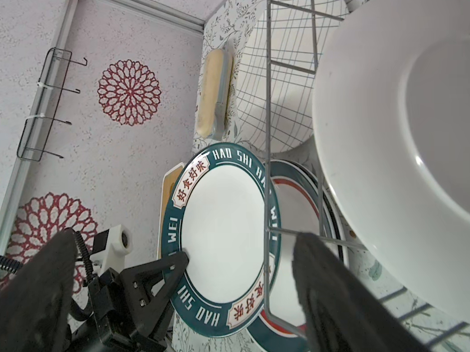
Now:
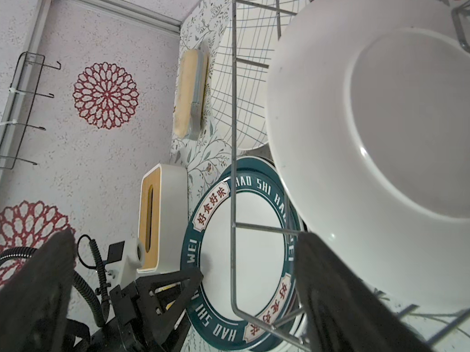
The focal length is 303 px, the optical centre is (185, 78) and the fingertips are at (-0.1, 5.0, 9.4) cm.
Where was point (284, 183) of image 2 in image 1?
[330, 191]
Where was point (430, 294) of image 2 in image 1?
out of view
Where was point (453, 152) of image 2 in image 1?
out of view
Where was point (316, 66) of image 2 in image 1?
[369, 72]
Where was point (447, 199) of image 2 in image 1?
out of view
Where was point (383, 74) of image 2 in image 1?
[441, 82]
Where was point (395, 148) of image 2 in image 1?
[454, 159]
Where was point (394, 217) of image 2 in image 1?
[453, 232]
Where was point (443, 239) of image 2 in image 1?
out of view
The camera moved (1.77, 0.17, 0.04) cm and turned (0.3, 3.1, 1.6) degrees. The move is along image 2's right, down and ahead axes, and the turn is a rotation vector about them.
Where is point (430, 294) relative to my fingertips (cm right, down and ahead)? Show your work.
Same point in image 1: out of view, so can't triangulate
Estimated depth ≈ 14.8 cm
Right of the camera ≈ 12.0 cm
Down from the camera ≈ 9.9 cm
Offset = (right, down, depth) - fingertips = (12.0, 9.9, 14.8) - (-0.1, 5.0, 9.4) = (12.1, 4.9, 5.4) cm
Between the fingers? no
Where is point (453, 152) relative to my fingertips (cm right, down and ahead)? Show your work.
Same point in image 1: out of view, so can't triangulate
Estimated depth ≈ 15.7 cm
Right of the camera ≈ 13.9 cm
Down from the camera ≈ 3.6 cm
Offset = (right, down, depth) - fingertips = (13.9, 3.6, 15.7) - (-0.1, 5.0, 9.4) = (14.0, -1.4, 6.3) cm
Between the fingers? no
